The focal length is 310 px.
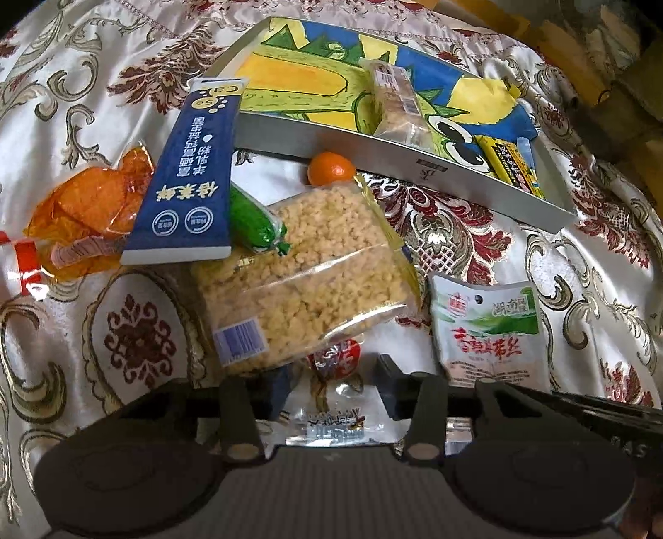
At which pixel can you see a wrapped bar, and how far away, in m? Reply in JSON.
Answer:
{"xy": [398, 104], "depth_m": 0.222}

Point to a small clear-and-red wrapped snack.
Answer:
[336, 373]

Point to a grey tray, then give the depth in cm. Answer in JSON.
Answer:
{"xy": [373, 149], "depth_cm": 19.5}

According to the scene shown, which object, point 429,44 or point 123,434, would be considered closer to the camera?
point 123,434

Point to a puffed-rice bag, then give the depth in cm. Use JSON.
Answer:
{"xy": [307, 286], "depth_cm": 13.2}

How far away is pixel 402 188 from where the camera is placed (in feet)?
0.706

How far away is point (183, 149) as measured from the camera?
130 mm

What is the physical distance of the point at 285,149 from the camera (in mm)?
200

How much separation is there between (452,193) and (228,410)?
0.223 metres

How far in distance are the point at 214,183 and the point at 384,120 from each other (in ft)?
0.509

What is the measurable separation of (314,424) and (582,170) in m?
0.482

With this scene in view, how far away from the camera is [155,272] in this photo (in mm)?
131

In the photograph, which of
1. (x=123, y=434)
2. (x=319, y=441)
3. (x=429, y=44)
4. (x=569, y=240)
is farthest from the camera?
(x=429, y=44)

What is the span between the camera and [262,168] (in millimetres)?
199

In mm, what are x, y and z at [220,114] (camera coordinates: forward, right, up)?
(148, -65, 100)

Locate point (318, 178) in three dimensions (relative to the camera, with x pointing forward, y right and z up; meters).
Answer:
(0.193, -0.011, 0.072)

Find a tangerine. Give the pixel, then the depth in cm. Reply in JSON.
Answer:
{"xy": [330, 168], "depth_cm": 19.1}

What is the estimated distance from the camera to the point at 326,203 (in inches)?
5.84

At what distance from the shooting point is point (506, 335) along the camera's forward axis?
190 millimetres

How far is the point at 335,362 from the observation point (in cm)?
15.2

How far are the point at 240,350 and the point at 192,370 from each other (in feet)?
0.091

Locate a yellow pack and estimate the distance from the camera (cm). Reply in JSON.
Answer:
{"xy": [510, 162], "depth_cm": 26.1}

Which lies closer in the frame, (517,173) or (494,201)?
(494,201)
